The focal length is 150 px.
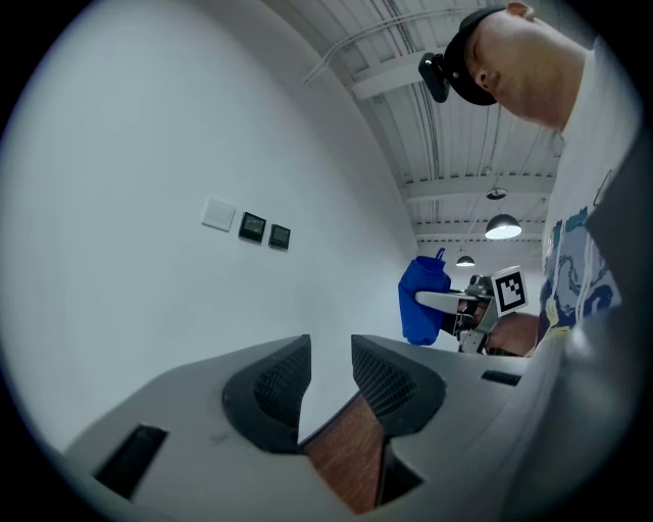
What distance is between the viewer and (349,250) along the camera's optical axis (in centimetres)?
102.0

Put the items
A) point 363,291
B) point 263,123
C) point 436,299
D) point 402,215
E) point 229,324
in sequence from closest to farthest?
point 436,299
point 229,324
point 263,123
point 363,291
point 402,215

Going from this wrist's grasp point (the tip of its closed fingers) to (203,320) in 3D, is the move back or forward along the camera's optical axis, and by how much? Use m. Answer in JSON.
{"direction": "forward", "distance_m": 0.255}

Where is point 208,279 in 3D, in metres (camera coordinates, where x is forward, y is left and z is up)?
(0.388, 0.354, -0.057)

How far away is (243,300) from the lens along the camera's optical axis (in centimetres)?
47.1

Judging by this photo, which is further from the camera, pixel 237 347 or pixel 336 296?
pixel 336 296

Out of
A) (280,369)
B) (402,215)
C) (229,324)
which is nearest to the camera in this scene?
(280,369)

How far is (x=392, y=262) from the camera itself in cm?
189.5

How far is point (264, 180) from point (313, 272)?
1.507 feet

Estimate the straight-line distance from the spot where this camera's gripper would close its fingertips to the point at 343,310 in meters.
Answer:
0.879

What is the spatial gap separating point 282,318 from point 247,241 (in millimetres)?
332

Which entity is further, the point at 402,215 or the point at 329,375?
the point at 402,215

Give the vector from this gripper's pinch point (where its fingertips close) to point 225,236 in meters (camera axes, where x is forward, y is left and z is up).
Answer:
(0.322, 0.331, 0.132)

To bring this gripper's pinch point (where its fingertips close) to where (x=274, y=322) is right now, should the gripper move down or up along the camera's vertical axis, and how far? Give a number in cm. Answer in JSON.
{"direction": "down", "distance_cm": 19.0}

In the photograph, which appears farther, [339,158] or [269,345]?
[339,158]

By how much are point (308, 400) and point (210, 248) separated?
0.874 meters

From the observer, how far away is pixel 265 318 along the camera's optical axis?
0.533m

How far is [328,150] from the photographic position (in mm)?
848

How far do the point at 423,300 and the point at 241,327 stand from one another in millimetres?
532

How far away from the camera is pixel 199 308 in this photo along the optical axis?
0.360 meters

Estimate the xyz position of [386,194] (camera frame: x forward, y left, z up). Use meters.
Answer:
(1.799, -0.737, 0.848)

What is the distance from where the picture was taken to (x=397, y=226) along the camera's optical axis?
2.174 metres

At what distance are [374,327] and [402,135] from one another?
7.559 feet

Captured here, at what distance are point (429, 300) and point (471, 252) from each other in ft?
17.095

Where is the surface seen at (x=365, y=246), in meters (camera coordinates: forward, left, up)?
(1.235, -0.308, 0.119)

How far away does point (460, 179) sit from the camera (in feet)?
6.196

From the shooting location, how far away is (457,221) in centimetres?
332.5
